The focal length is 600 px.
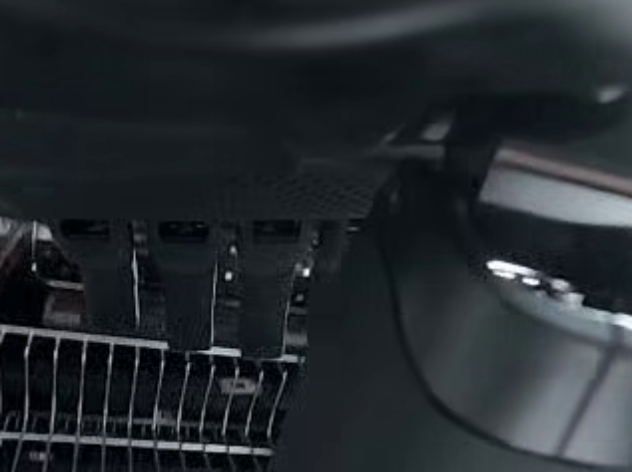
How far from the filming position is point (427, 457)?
0.064 metres

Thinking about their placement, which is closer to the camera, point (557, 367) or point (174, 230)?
point (557, 367)

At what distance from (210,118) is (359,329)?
28 mm

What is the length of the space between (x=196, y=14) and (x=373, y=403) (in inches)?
1.72

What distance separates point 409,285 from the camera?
0.062 m

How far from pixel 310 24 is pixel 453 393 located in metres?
0.039

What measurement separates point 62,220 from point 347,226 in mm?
47

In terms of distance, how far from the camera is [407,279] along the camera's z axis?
0.062 metres

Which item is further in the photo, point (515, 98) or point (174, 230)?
point (174, 230)

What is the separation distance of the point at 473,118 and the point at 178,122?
31mm

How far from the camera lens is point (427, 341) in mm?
62

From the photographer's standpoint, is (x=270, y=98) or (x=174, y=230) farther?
(x=174, y=230)

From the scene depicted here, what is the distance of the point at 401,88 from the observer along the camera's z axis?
0.212 feet

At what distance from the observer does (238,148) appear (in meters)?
0.072

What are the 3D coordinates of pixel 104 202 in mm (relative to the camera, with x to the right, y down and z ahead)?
(-32, -5, 89)

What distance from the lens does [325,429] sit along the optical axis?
0.070 meters

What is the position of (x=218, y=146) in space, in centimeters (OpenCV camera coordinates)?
(-1.2, -1.0, 7.2)

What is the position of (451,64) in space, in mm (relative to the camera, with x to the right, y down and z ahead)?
(13, -16, 63)

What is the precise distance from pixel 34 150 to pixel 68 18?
1.8 cm

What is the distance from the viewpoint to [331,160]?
74mm

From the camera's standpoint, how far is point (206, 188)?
86mm
